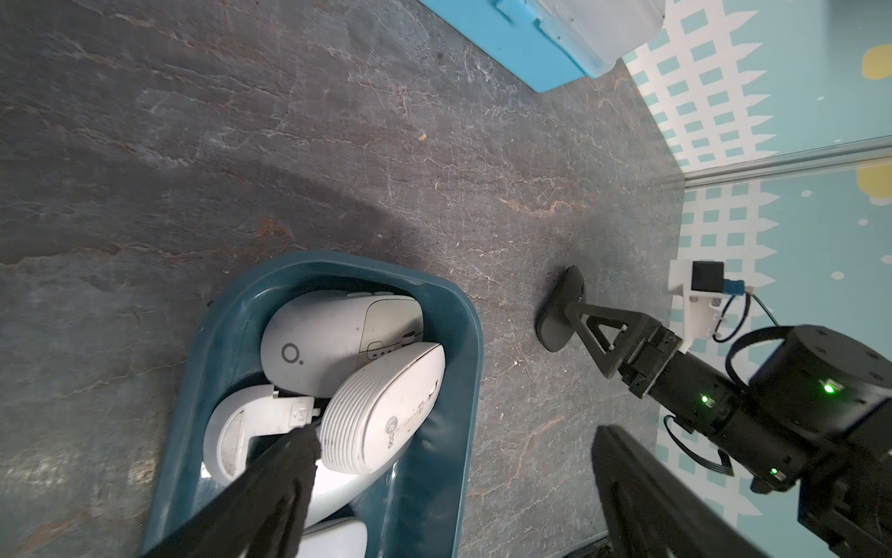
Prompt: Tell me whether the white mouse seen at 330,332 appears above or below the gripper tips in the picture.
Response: In the picture, the white mouse seen at 330,332 is above the gripper tips.

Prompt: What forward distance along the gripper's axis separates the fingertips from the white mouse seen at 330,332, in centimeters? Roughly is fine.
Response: Close to 9 cm.

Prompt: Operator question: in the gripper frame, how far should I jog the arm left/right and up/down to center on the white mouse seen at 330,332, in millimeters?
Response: It's 71 mm left and 25 mm down.

